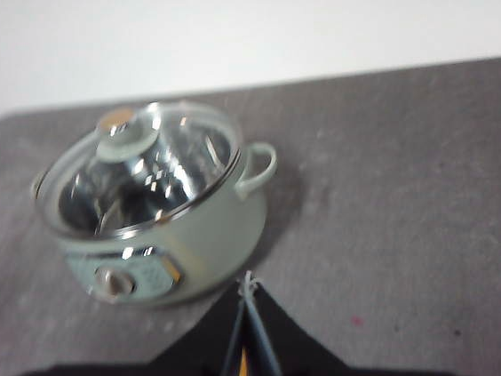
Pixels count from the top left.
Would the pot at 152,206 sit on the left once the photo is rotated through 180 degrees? no
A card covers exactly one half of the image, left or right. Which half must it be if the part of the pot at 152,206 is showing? right
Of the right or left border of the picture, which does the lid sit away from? right
